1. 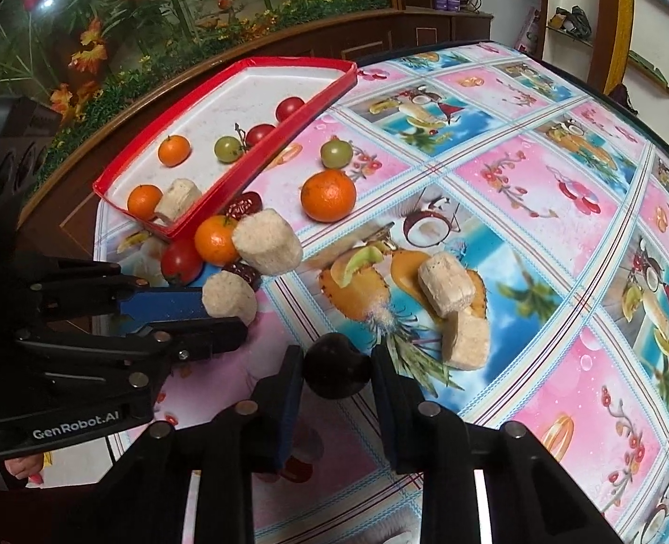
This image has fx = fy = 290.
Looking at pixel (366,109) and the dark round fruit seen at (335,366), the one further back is pixel (366,109).
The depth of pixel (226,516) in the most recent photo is 37 mm.
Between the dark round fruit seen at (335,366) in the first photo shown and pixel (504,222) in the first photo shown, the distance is 149 mm.
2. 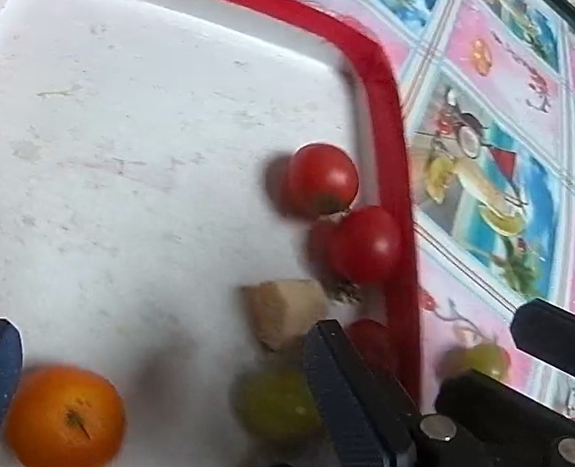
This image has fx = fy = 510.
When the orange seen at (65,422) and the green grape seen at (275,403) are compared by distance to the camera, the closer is the orange.
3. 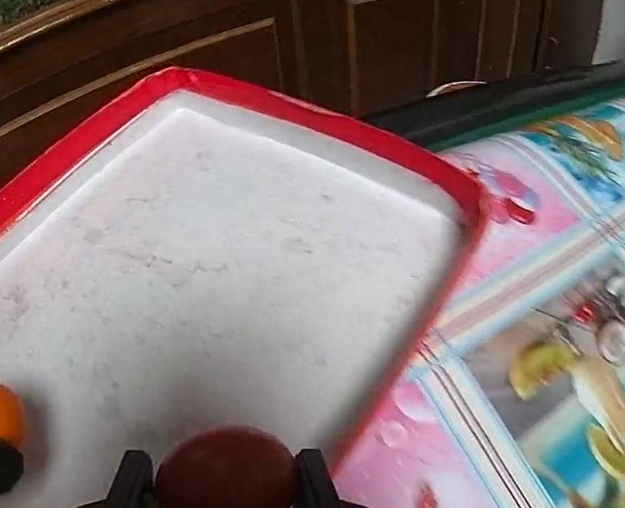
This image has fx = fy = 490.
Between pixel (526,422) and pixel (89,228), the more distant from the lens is pixel (89,228).
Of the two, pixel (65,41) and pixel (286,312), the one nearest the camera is pixel (286,312).
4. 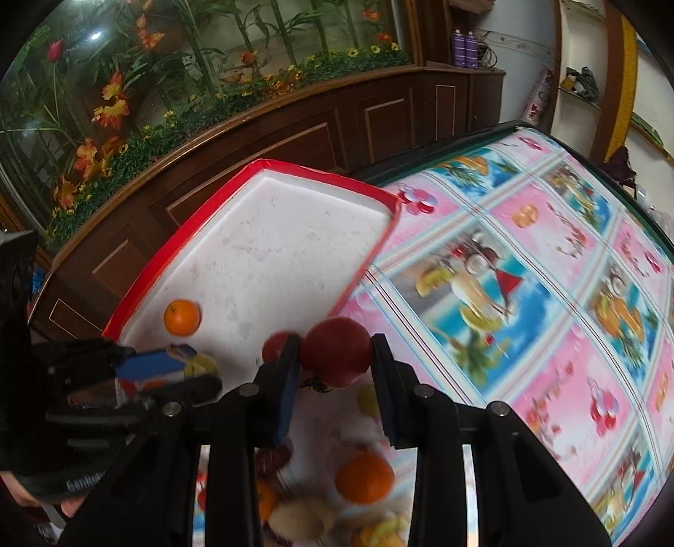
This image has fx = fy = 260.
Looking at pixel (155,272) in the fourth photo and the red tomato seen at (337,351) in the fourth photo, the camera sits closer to the red tomato seen at (337,351) in the fourth photo.
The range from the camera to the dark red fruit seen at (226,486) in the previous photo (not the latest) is 98 mm.
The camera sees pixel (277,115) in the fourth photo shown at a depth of 736 mm.
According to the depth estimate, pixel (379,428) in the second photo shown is 83 mm from the camera.
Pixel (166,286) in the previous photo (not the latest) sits 204 mm from the camera.
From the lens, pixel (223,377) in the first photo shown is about 145 mm away.
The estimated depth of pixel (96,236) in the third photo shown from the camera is 224 mm.
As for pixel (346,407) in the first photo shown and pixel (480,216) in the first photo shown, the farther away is pixel (480,216) in the first photo shown.
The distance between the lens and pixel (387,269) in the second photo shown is 198 mm.
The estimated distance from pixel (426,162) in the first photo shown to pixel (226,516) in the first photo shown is 238 mm.
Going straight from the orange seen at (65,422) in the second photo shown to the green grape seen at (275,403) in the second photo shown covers 67 mm.
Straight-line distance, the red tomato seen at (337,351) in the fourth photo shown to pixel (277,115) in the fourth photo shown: 876 mm.
